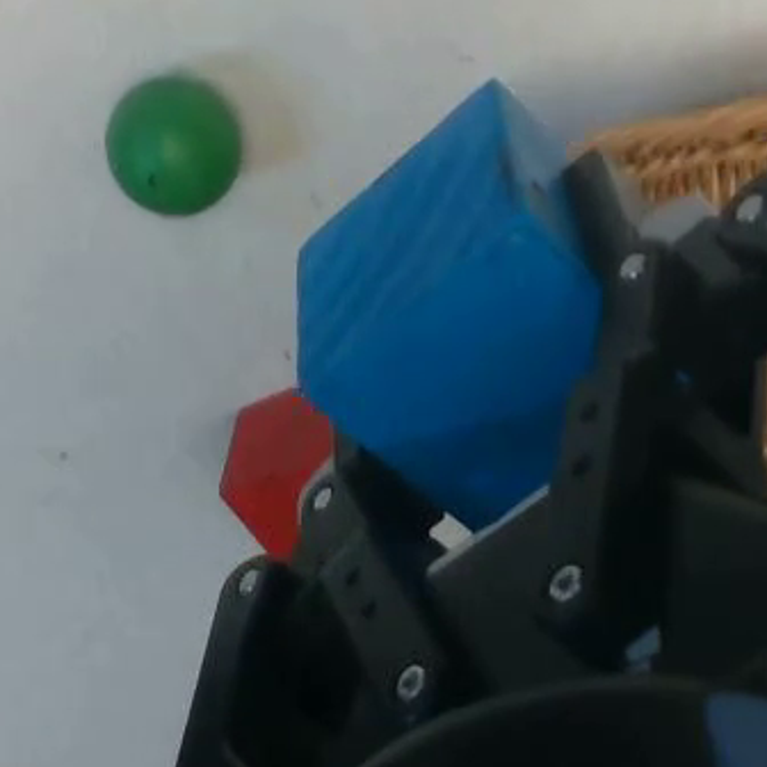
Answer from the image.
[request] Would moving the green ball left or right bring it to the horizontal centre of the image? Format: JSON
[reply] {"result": "right"}
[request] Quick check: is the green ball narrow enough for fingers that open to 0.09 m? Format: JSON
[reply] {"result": true}
